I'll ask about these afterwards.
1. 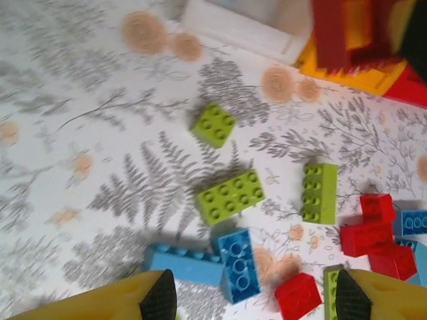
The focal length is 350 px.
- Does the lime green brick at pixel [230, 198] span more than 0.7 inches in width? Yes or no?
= Yes.
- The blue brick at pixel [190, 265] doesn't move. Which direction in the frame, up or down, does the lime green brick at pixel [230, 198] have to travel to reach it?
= down
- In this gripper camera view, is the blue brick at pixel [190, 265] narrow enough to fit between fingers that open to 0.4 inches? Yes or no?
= No.
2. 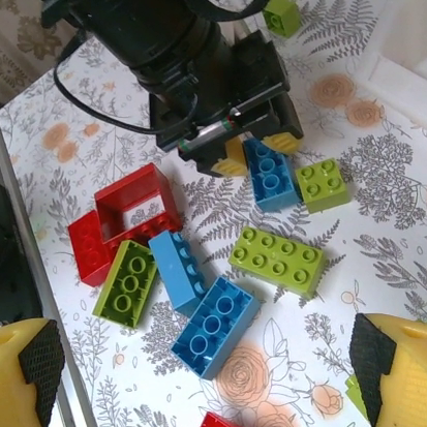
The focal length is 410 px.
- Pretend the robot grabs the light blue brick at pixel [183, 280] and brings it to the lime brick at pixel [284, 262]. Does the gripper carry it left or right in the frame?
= right
